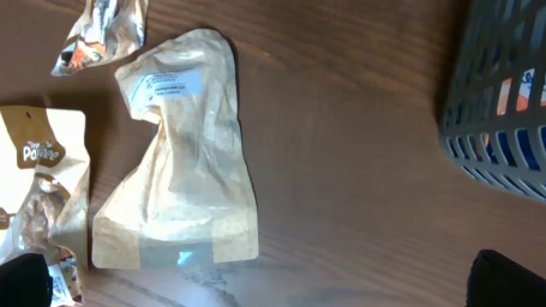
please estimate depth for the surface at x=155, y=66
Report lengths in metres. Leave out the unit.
0.334
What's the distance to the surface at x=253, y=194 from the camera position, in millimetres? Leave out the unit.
382
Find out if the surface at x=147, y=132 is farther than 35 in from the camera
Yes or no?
no
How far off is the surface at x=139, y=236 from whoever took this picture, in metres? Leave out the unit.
0.348
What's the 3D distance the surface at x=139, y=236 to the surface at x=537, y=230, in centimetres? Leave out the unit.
37.1
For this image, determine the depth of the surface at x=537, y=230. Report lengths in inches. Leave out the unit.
15.4
